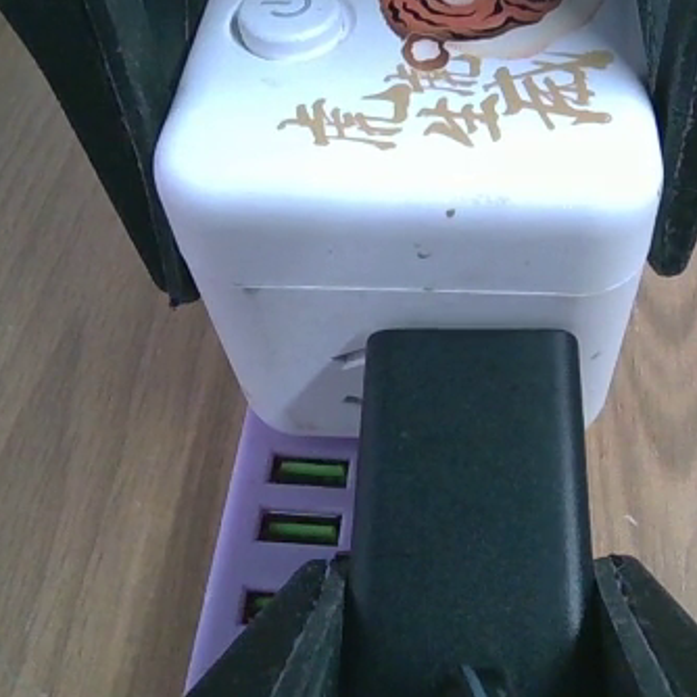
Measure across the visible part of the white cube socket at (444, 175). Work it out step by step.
Real size ~ 5.4 cm
Opposite edges: (157, 175), (660, 175)
Apparent size = 660 - 157 = 503 px
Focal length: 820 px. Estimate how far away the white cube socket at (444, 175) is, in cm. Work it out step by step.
Depth = focal length * real size / apparent size = 820 * 5.4 / 503 = 8.8 cm
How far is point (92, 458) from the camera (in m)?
0.17
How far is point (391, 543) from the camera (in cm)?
8.5
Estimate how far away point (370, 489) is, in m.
0.09
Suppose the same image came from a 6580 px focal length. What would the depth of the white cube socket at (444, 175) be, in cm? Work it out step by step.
Depth = focal length * real size / apparent size = 6580 * 5.4 / 503 = 70.6 cm
